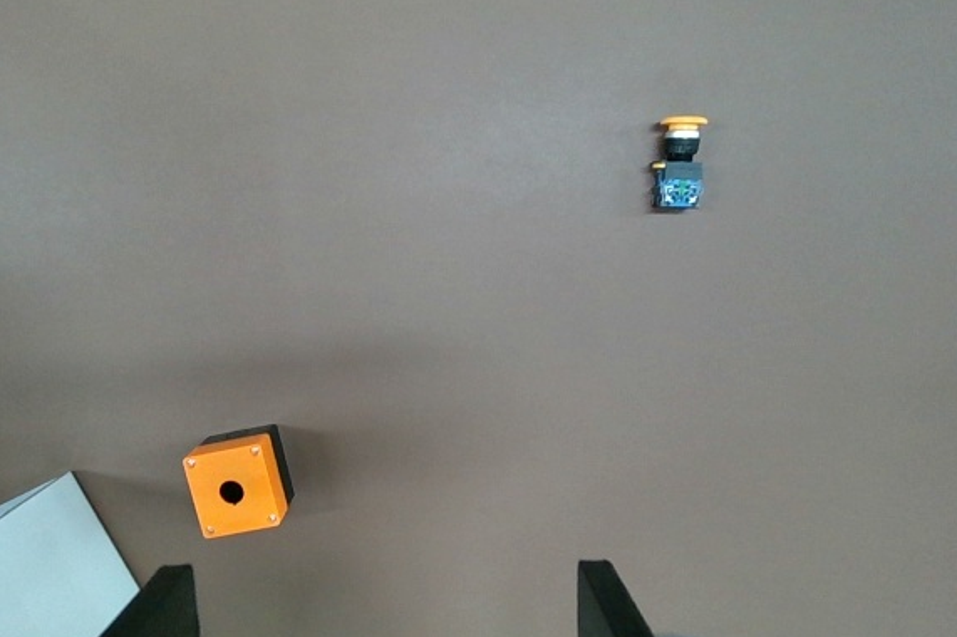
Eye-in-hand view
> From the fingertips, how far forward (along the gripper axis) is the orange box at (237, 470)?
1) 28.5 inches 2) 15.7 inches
2
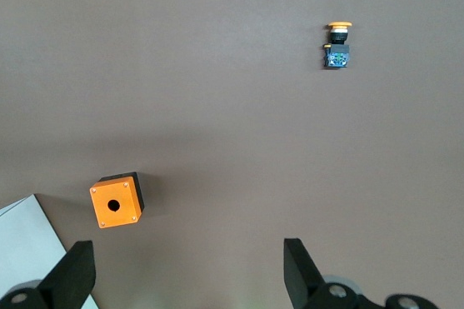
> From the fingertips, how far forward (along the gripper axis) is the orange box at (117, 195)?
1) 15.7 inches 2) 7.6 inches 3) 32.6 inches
1
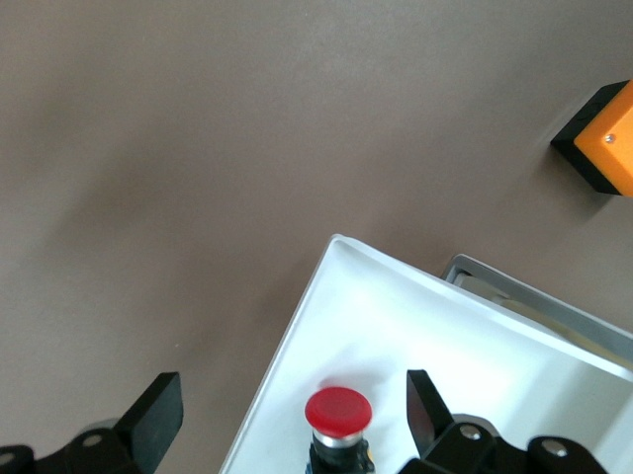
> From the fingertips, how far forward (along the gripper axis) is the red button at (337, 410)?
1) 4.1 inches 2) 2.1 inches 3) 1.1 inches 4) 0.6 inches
2
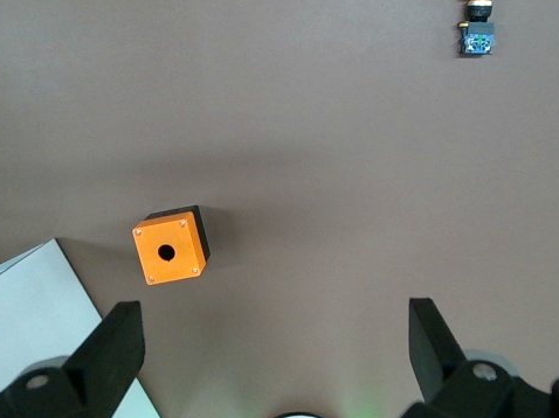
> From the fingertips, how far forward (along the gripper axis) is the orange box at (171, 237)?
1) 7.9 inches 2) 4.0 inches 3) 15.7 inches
3
